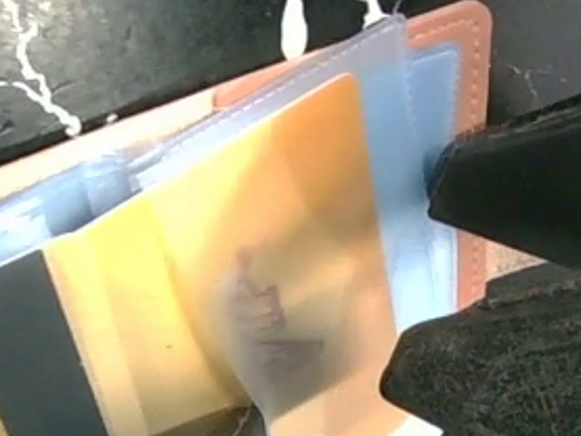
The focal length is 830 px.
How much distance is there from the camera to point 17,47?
10.4cm

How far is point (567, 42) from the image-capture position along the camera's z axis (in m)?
0.171

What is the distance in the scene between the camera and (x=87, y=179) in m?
0.112

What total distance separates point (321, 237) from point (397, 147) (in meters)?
0.021

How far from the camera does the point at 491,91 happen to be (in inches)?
6.37

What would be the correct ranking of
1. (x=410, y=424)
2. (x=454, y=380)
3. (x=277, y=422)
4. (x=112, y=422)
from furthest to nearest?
(x=410, y=424), (x=277, y=422), (x=112, y=422), (x=454, y=380)

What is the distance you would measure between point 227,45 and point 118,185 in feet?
0.084

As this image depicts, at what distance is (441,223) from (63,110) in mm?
76

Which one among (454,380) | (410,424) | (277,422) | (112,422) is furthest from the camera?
(410,424)

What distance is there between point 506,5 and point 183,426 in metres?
0.096

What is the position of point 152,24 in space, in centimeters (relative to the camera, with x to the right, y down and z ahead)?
(-1.8, -2.5, 11.3)

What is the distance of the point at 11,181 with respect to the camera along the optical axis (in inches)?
4.21

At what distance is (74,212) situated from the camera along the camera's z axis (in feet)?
0.365

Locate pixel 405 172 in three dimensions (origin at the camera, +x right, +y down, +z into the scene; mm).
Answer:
(21, -8, 147)

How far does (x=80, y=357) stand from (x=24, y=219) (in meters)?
0.022

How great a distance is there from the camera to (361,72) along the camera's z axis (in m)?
0.135

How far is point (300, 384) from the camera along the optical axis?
151 mm

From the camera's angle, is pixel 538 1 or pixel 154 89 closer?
pixel 154 89

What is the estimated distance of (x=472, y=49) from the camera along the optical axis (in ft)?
0.490

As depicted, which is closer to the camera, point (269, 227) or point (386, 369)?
point (386, 369)

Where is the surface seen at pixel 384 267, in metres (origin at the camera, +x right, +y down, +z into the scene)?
(0.018, 0.009, 0.153)

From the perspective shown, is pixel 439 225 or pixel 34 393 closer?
pixel 34 393

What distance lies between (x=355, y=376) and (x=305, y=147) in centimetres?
5.2
